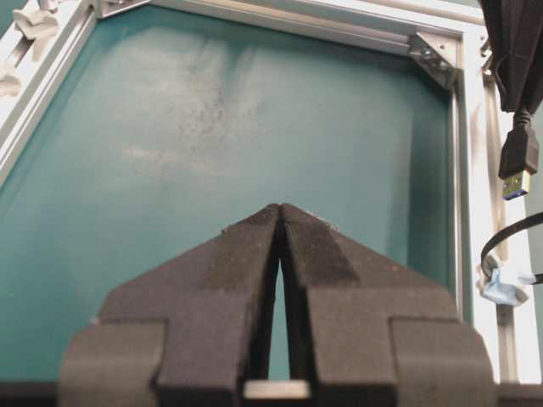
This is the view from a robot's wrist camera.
> For my depth test, please say which of the plug at pixel [517, 158] and pixel [406, 44] is the farther object. Tell me briefly.
That would be pixel [406, 44].
> Tell me the distance from the viewpoint to pixel [487, 154]. Tell me briefly.
Roughly 30.1 centimetres from the viewpoint.
> Taking depth into account, what's the distance between the plug at pixel [517, 158] and pixel [495, 340]? Tell me briefly.
The distance is about 8.3 centimetres.
> Judging from the image, how far is pixel [406, 44] from pixel [337, 352]? Tell me briefly.
Somewhere around 34.3 centimetres.
> Taking 70 centimetres as the threshold, is pixel [414, 106] beyond it from the camera? True or false?
False
> i need the depth for pixel [495, 340]
Tell me briefly.
It's about 23.5 centimetres away.
